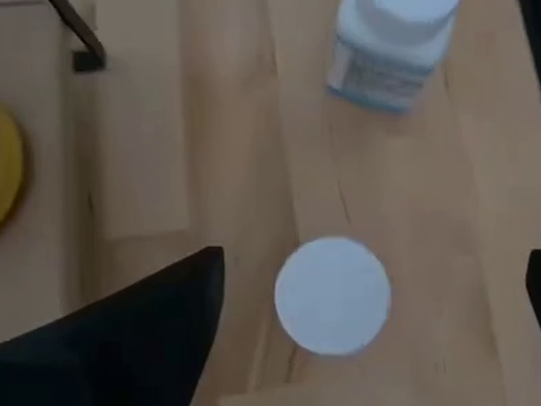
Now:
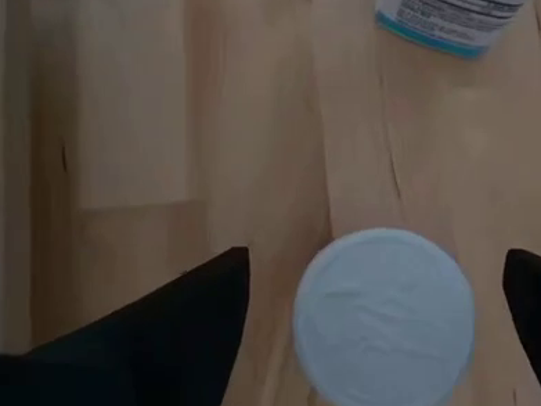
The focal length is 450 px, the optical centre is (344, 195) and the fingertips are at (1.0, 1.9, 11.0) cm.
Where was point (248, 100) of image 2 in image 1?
[232, 150]
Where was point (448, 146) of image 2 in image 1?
[382, 179]
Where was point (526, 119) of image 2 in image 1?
[440, 158]
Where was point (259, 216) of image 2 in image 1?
[244, 237]
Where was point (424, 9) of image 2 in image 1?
[359, 83]
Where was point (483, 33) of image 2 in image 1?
[403, 99]
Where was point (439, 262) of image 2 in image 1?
[365, 258]
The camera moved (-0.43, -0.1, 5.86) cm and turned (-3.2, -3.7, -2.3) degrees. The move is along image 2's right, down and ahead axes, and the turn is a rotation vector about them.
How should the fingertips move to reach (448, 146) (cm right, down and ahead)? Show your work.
Match in image 1: (382, 179)
Lens distortion: small
Without the rotation = (382, 179) rotated by (3.2, 3.7, 2.3) degrees = (413, 156)
Parallax in x = 413 − 448 = -35 px
Pixels from centre = 413 − 344 = 69 px
Depth = (focal length × move right − pixels from centre × move ahead) ÷ parallax = (450 × (-0.43) − 69 × 5.86) ÷ (-35) = (-193.5 − 404.34) ÷ (-35) = -597.84 ÷ (-35) = 17.1 cm
Right of the camera = (x − centre x) × depth ÷ focal length = (448 − 344) × 17.1 ÷ 450 = 4.0 cm
Down from the camera = (y − centre y) × depth ÷ focal length = (146 − 195) × 17.1 ÷ 450 = -1.9 cm
Offset = (right, down, depth) − fingertips = (4.0, -1.9, 17.1) − (1.0, 1.9, 11.0) = (3.0, -3.8, 6.1) cm
Between the fingers? no
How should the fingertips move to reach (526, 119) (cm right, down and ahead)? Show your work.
Match in image 1: (440, 158)
Lens distortion: small
Without the rotation = (440, 158) rotated by (3.2, 3.7, 2.3) degrees = (473, 136)
Parallax in x = 473 − 526 = -53 px
Pixels from centre = 473 − 344 = 129 px
Depth = (focal length × move right − pixels from centre × move ahead) ÷ parallax = (450 × (-0.43) − 129 × 5.86) ÷ (-53) = (-193.5 − 755.94) ÷ (-53) = -949.44 ÷ (-53) = 17.9 cm
Right of the camera = (x − centre x) × depth ÷ focal length = (526 − 344) × 17.9 ÷ 450 = 7.2 cm
Down from the camera = (y − centre y) × depth ÷ focal length = (119 − 195) × 17.9 ÷ 450 = -3.0 cm
Offset = (right, down, depth) − fingertips = (7.2, -3.0, 17.9) − (1.0, 1.9, 11.0) = (6.2, -4.9, 6.9) cm
Between the fingers? no
